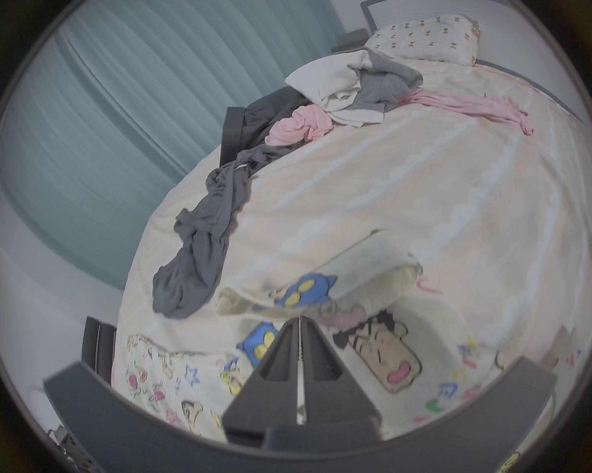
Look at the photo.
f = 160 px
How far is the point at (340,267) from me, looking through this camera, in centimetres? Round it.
~11 centimetres
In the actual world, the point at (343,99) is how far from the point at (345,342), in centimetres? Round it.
~35 centimetres
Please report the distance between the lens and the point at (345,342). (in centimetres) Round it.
~9 centimetres
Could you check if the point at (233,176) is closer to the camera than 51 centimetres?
Yes
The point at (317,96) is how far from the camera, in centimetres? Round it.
~24 centimetres
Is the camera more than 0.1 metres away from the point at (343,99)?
Yes
